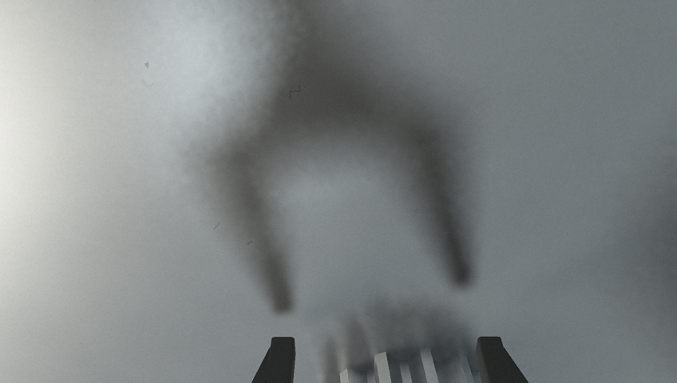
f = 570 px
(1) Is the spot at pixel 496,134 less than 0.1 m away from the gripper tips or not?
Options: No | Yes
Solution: Yes
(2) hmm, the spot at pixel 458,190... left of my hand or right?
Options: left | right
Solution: right
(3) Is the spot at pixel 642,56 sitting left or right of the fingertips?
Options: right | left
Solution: right
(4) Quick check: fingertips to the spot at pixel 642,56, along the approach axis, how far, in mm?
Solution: 11 mm
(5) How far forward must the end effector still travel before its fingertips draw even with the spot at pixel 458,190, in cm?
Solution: 0.9 cm
